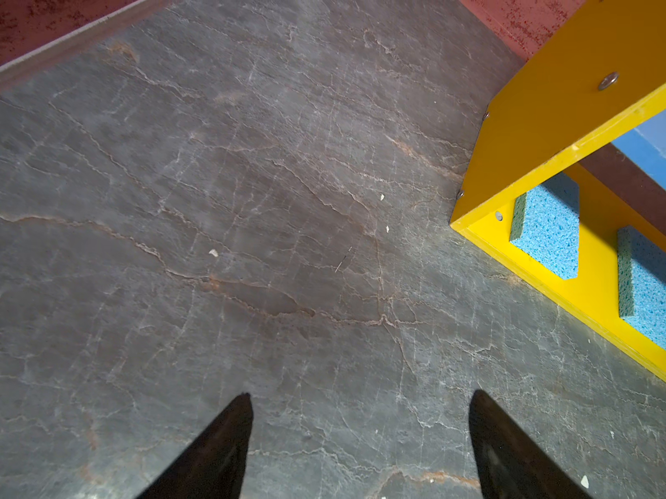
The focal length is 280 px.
* **the blue sponge @ (545, 226) sideways correction (cm):** right 19.3
* **gripper advance needed to reach the blue sponge @ (545, 226) (cm):** 20.3
